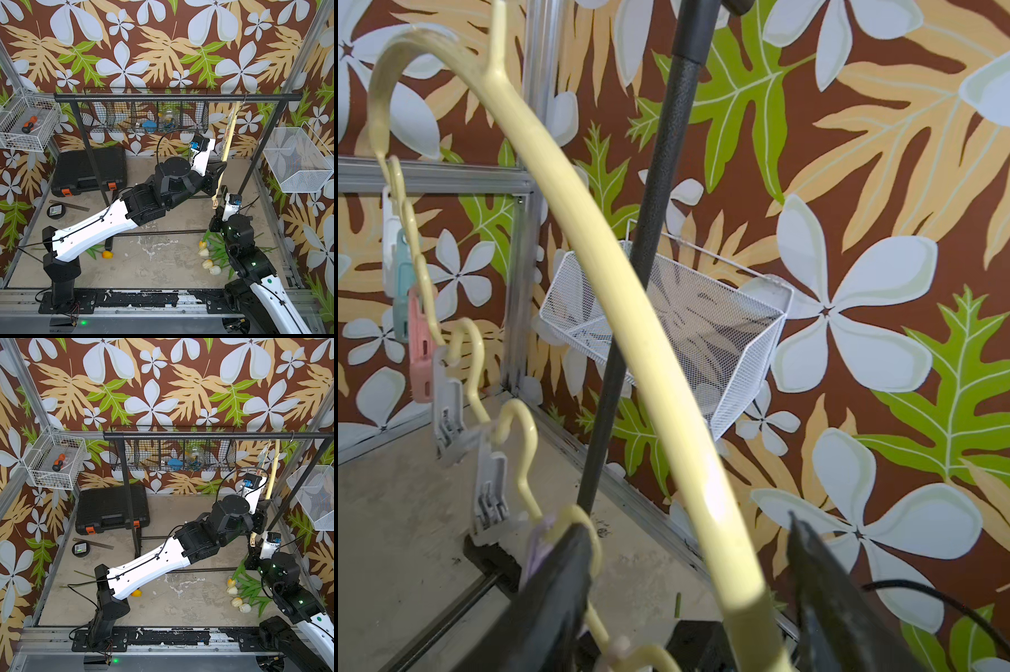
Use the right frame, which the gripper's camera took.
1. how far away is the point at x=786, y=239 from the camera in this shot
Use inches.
about 16.7 in
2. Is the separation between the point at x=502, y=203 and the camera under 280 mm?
no
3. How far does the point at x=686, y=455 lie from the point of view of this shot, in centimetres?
about 6.5 cm
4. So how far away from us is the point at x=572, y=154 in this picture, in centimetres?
about 58.1 cm
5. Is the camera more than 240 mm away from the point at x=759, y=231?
yes
